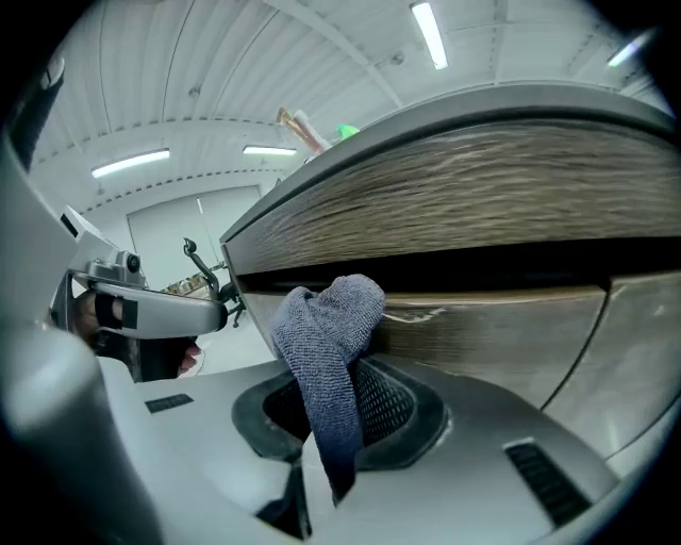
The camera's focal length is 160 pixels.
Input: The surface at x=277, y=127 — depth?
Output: Around 224.1 centimeters.
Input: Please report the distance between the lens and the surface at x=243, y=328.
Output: 151.0 centimeters, roughly.
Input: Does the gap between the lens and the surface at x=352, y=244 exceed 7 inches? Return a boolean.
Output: False
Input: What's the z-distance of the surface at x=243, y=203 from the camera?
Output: 369.4 centimeters.
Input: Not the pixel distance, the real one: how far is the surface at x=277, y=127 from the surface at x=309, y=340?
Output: ~364.9 centimeters
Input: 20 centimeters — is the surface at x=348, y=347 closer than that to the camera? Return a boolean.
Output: True
